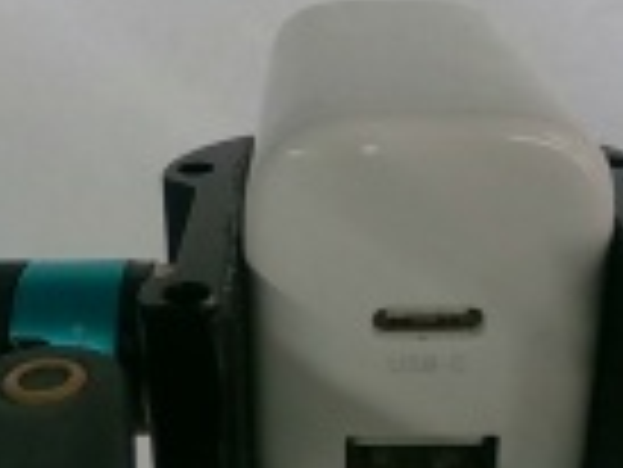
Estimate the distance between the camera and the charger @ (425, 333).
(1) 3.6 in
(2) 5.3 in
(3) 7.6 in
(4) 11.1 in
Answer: 1
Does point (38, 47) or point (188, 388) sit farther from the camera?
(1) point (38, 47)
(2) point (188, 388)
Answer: 1
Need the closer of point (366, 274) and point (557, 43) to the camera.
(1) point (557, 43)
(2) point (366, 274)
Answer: 2
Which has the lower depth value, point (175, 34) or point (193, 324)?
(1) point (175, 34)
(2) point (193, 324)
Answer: 2
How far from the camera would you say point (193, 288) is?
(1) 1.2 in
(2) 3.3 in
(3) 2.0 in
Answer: 2
